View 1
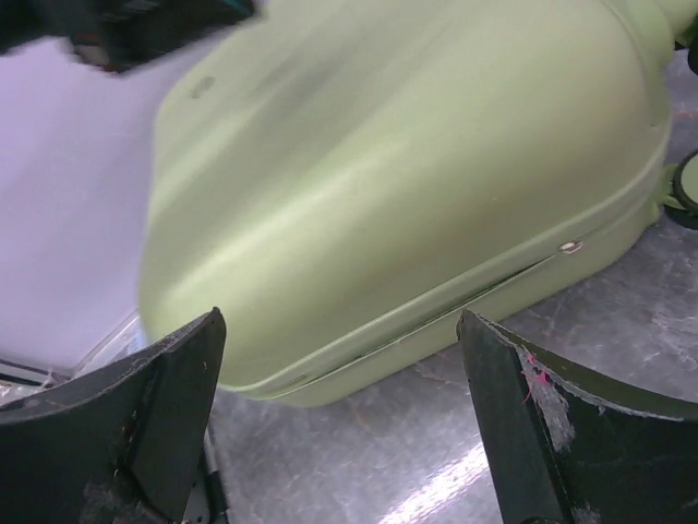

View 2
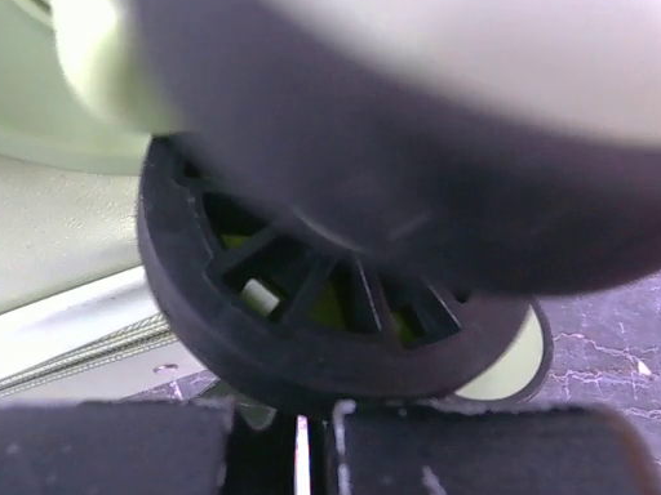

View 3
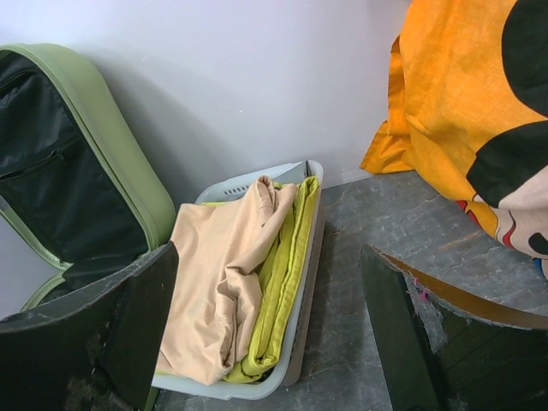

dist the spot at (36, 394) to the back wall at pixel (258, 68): 51.4 cm
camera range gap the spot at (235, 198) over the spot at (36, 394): 55.6 cm
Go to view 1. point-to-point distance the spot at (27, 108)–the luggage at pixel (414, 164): 51.2 cm
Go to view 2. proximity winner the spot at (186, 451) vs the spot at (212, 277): the spot at (186, 451)
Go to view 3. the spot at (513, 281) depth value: 37.5 cm
